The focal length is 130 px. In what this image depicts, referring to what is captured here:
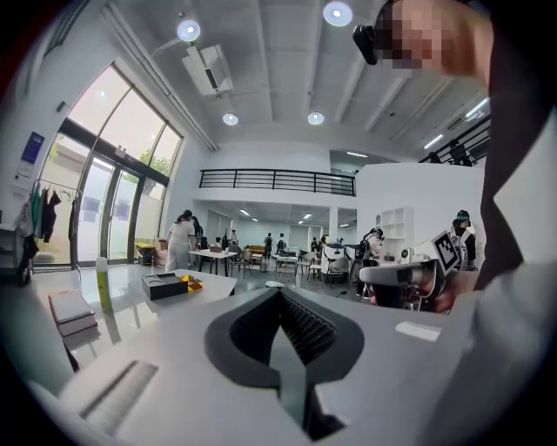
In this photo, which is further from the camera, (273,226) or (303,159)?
(273,226)

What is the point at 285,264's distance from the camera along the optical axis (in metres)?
4.767

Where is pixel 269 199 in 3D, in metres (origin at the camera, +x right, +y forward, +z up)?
(-0.287, 4.284, 0.754)

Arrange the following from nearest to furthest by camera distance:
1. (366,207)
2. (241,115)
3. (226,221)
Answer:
(366,207) → (241,115) → (226,221)

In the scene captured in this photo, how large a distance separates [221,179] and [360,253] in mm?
5072

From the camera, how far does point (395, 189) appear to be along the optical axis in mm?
2358

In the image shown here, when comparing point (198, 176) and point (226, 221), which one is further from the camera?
point (226, 221)

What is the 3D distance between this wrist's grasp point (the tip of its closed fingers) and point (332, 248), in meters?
3.513

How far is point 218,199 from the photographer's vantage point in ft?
14.512

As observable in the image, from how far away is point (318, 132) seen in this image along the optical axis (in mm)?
4672

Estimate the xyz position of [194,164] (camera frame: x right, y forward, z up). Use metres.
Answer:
(-3.191, 4.294, 2.206)

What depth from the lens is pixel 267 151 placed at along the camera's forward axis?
478.0cm

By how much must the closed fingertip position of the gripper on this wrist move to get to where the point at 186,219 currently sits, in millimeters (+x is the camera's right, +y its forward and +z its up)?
(-1731, 2080, 105)

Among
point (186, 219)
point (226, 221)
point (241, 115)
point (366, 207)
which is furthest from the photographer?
point (226, 221)

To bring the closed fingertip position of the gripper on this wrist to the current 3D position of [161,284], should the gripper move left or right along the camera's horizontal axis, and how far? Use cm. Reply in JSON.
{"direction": "left", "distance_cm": 66.5}

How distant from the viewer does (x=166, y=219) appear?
332.2 cm

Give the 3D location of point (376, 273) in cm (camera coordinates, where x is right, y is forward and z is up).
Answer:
(14.6, 16.2, -7.6)

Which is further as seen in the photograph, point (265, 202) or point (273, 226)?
point (273, 226)

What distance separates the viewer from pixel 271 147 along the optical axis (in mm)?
4794

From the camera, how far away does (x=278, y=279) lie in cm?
338.7

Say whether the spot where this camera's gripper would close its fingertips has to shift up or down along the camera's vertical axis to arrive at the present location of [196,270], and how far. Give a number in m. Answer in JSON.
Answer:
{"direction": "down", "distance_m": 1.337}

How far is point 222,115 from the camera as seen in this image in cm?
415.6

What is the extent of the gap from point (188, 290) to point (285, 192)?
3.929m

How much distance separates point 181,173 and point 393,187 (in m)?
6.161

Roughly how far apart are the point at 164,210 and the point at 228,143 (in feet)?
11.840

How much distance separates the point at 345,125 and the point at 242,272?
7.026m

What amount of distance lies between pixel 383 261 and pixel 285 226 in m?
5.165
